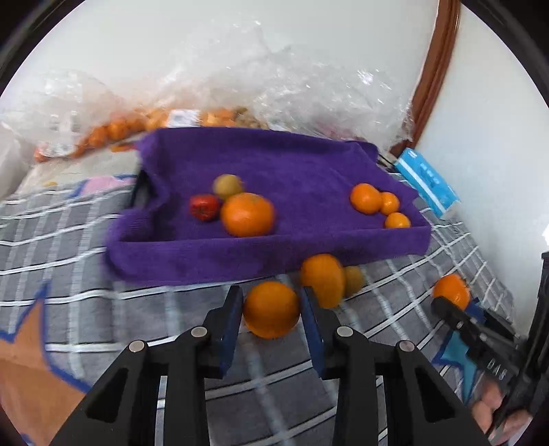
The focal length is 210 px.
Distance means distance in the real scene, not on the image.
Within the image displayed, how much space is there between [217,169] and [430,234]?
28.0 centimetres

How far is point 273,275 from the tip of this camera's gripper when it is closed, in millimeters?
30

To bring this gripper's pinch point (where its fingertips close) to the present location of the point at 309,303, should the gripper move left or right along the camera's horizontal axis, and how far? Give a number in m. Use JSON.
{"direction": "right", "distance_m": 0.019}

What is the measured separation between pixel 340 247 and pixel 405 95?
636 mm

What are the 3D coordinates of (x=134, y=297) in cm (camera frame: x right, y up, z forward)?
(-9.6, -4.2, 12.2)

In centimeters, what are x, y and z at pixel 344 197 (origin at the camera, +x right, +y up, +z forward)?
(9.5, 5.3, 25.5)

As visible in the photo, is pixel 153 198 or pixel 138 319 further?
pixel 153 198

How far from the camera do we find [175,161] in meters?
0.225

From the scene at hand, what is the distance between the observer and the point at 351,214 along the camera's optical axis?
235 millimetres

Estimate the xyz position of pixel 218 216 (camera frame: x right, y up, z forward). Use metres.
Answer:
(-0.047, 0.019, 0.184)

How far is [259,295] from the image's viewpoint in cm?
10.5

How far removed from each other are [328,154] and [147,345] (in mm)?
345

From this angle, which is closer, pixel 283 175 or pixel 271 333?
pixel 271 333

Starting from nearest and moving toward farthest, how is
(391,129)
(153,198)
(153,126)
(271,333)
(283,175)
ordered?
(271,333)
(153,198)
(283,175)
(153,126)
(391,129)

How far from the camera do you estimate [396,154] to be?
0.580 metres

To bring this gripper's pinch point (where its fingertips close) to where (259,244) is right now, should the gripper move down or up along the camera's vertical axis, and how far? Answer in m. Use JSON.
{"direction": "up", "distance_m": 0.031}

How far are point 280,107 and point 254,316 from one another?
12.91 inches

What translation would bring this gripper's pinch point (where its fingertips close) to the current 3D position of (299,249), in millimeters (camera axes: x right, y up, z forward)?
(20, 27, 19)

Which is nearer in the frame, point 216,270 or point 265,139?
point 216,270

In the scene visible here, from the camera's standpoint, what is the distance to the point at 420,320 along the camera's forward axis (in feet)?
0.519

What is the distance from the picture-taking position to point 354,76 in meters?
0.219

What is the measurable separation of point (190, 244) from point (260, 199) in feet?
0.238

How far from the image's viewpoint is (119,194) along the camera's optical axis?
0.177 metres

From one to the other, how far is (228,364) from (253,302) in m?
0.038

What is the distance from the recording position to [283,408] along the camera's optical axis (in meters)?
0.096

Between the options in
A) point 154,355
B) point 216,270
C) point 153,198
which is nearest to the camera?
point 154,355

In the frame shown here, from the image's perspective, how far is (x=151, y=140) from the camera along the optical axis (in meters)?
0.199
